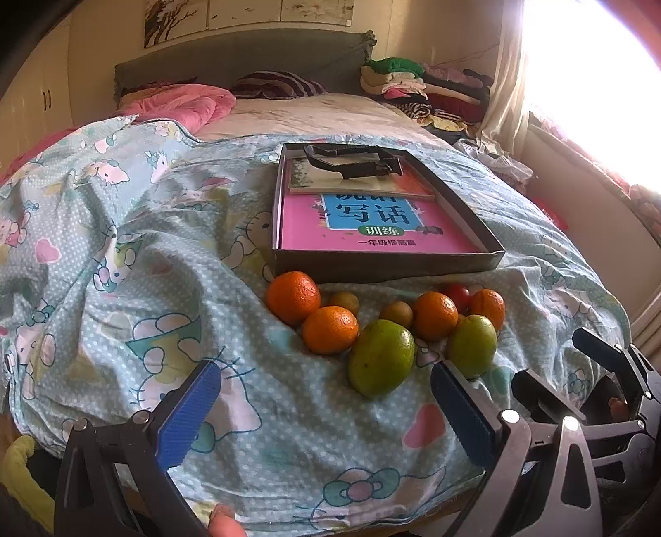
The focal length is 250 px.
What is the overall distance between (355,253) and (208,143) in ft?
1.68

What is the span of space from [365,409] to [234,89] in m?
1.85

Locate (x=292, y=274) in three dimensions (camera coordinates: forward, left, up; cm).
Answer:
(18.1, 2.6, 1.0)

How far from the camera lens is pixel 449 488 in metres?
0.12

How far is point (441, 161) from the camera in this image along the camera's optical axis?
49.7 cm

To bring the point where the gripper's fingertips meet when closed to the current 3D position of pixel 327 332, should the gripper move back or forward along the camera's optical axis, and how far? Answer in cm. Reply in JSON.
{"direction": "forward", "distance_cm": 3.2}

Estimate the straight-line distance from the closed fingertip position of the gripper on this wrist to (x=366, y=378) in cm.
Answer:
4.0

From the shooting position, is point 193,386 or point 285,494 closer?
point 193,386

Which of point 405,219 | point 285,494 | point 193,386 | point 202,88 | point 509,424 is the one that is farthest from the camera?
point 202,88

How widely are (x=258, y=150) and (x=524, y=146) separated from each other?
1.91 meters

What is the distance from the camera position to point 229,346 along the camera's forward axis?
0.511 feet

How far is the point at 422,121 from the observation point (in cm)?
133.0

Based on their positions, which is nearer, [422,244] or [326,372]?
[326,372]

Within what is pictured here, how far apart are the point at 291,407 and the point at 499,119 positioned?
79.98 inches

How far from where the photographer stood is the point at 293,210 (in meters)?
0.28

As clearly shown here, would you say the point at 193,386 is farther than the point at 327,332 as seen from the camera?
No

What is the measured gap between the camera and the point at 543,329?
0.18 metres

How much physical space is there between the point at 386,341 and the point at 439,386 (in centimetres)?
6.1

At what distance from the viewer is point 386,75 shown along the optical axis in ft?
4.11

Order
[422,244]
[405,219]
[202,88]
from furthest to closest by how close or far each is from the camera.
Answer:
[202,88] → [405,219] → [422,244]

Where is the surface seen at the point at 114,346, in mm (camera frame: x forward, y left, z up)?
(138, 163, -44)

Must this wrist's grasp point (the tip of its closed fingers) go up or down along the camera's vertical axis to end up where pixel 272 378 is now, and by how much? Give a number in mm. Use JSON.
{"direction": "down", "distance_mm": 24}

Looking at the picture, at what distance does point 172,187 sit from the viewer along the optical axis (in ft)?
1.04

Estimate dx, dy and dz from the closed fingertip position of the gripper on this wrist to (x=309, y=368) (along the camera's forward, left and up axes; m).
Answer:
(0.028, 0.012, -0.017)

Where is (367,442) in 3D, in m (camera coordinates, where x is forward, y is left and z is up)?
(0.142, -0.026, -0.100)

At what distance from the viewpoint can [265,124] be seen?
24.73 inches

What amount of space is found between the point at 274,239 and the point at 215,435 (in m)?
0.15
